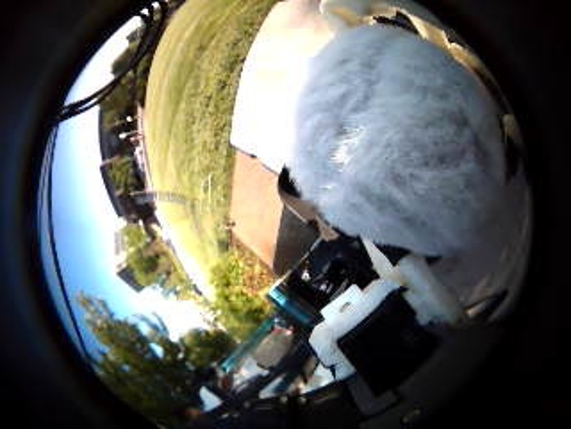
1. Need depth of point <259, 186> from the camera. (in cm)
127.9 cm
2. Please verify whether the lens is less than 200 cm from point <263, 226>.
yes
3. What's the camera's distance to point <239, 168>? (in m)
1.342 m
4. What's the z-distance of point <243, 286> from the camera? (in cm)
175.0 cm
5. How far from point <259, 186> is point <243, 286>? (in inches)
56.7 in
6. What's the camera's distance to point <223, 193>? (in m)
1.683 m
